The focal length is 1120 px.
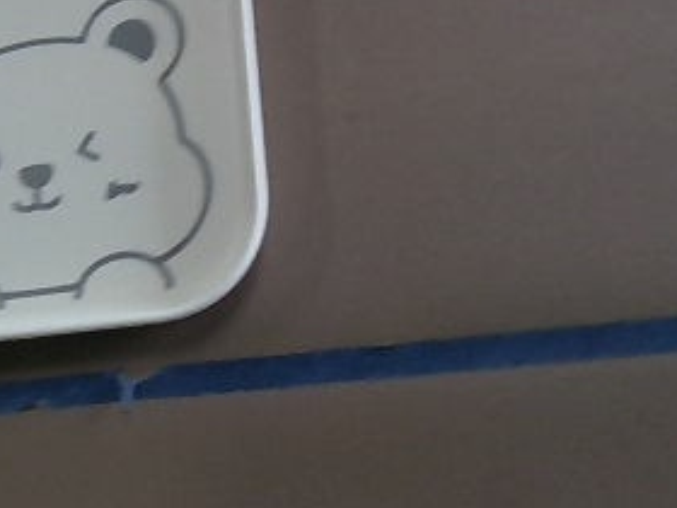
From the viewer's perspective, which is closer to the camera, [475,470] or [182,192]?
[475,470]

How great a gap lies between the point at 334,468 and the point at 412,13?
5.53 inches

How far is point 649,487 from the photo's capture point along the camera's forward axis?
1.038 ft

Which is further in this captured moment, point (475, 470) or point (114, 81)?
point (114, 81)

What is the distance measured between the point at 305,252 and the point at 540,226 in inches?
2.70

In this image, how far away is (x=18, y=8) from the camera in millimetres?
365

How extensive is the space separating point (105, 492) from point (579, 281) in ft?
0.497

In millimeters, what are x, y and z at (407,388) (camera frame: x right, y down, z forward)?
(20, 39, 328)

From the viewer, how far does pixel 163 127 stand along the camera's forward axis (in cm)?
34.9

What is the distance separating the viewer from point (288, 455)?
0.327m

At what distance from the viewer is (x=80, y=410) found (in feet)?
1.102

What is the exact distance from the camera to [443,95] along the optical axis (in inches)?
13.54

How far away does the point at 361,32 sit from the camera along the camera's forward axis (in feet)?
1.149

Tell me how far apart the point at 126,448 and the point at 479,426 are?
0.340 ft

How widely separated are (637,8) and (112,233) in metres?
0.172

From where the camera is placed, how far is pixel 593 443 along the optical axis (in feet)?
1.050

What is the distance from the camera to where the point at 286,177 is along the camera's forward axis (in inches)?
13.51

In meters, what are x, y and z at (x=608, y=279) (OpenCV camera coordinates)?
(0.076, 0.007, 0.328)

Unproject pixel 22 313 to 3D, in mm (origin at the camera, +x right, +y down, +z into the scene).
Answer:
(-99, 19, 342)

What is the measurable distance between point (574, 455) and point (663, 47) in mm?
122
